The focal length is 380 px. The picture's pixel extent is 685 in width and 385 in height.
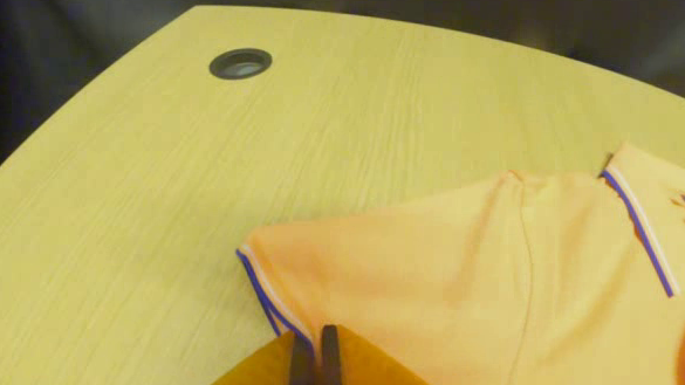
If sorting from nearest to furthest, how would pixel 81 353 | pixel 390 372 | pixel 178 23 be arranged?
pixel 390 372 < pixel 81 353 < pixel 178 23

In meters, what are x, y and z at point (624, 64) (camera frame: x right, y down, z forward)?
(0.338, -0.159, 0.324)

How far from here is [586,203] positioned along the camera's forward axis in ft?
0.633

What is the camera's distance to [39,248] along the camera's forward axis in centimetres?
15.5

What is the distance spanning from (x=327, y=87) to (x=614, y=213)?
0.223m

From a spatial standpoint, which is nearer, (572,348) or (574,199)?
(572,348)

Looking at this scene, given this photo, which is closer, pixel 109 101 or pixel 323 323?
pixel 323 323

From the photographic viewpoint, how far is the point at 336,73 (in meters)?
0.282

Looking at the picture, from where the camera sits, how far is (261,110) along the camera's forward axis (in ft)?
0.801

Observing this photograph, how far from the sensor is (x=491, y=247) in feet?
0.565

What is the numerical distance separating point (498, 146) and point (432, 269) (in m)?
0.120

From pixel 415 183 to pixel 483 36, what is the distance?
250 millimetres

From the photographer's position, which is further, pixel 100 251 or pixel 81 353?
pixel 100 251

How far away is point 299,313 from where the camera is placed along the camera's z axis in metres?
0.144

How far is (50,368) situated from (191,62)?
279 millimetres

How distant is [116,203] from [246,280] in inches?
3.58

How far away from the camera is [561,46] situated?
338 mm

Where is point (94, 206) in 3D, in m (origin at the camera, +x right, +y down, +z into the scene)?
(-0.139, 0.011, 0.178)

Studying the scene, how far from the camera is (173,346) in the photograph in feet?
0.456

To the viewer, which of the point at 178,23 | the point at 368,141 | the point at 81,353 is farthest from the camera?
the point at 178,23

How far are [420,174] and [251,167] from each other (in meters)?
0.097

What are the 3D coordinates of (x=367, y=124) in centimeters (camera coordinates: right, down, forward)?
(1.7, -5.0, 24.1)

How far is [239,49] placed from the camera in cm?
29.7
